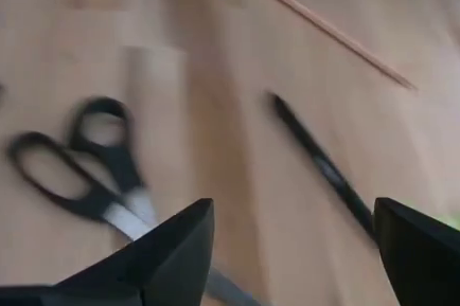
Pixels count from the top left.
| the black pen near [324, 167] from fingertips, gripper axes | 3 cm right / 4 cm down / 13 cm forward |
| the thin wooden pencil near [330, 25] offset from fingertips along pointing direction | 23 cm |
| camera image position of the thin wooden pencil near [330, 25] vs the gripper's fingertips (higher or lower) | higher |
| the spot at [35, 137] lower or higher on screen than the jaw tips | higher |
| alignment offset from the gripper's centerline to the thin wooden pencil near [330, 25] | 5 cm right / 5 cm up |
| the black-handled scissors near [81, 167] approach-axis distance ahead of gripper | 10 cm |
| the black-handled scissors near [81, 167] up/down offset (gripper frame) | 3 cm down |
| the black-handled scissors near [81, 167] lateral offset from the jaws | 12 cm left |
